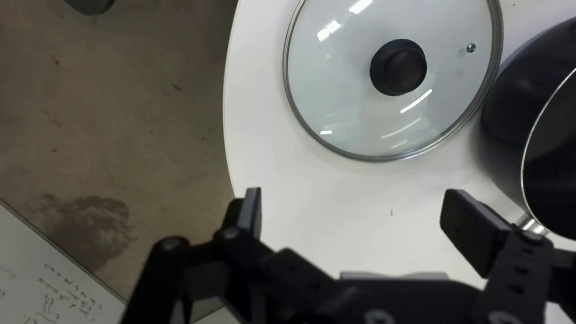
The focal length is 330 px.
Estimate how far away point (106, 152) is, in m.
1.247
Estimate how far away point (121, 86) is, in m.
1.148
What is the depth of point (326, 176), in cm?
45.6
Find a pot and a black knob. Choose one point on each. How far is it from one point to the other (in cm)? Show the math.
Pot: at (528, 123), depth ≈ 31.9 cm
Black knob: at (398, 65), depth ≈ 32.8 cm
Offset in the image plane ≈ 13.5 cm
Depth offset = 32.8 − 31.9 = 0.9 cm
Total distance = √(offset in the image plane² + depth offset²) = √(13.5² + 0.9²) = 13.5 cm
